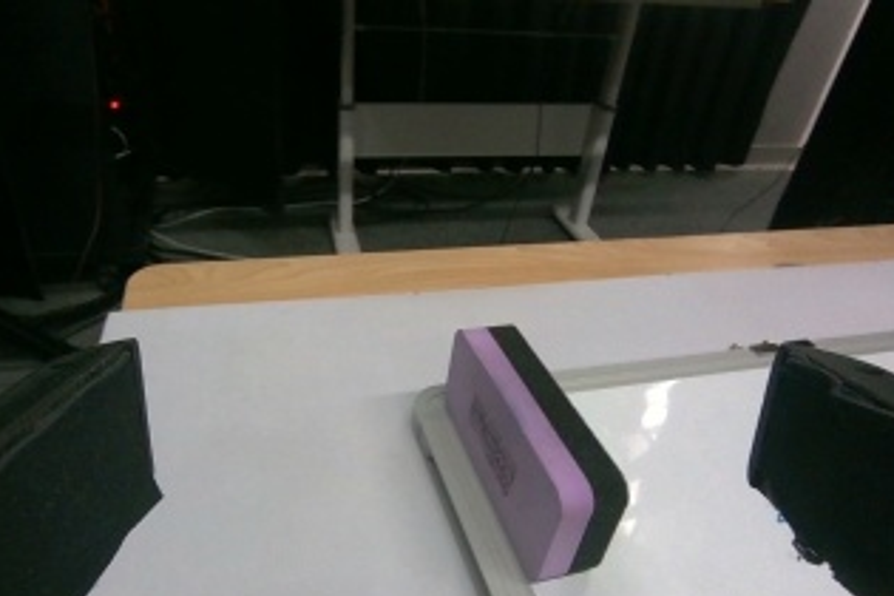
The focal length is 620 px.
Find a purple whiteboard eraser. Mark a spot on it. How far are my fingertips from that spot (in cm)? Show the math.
Where the fingertips would meet: at (444, 382), depth ≈ 11.4 cm
Purple whiteboard eraser: at (549, 472), depth ≈ 21.6 cm
Forward = object depth - fingertip depth = 21.6 - 11.4 = 10.2 cm
Right of the fingertips ≈ 4.6 cm
Down from the fingertips ≈ 3.9 cm
Total distance = sqrt(forward^2 + right^2 + down^2) = sqrt(10.2^2 + 4.6^2 + 3.9^2) = 11.8 cm
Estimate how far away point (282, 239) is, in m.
1.827
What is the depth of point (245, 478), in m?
0.282
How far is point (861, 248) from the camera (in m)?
0.576
